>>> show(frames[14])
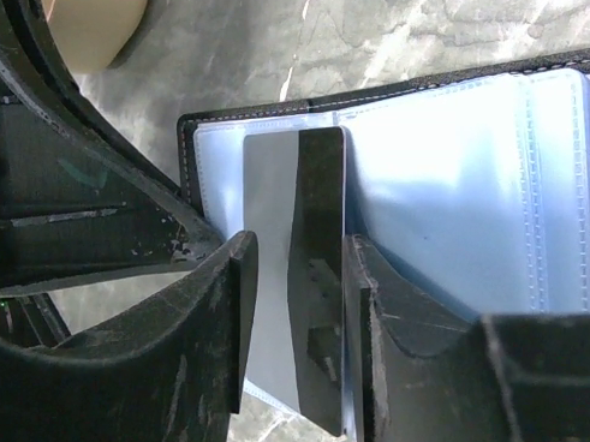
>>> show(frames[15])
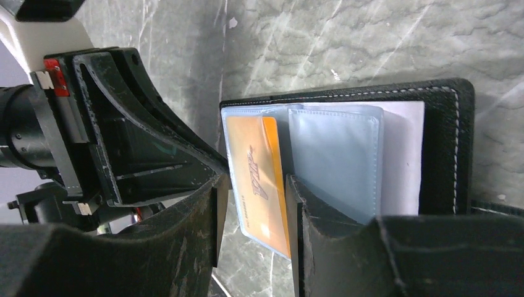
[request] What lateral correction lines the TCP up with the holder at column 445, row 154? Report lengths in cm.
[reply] 7.0 centimetres right
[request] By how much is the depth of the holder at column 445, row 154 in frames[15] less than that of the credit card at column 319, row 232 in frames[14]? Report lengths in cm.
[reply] 5.3 centimetres
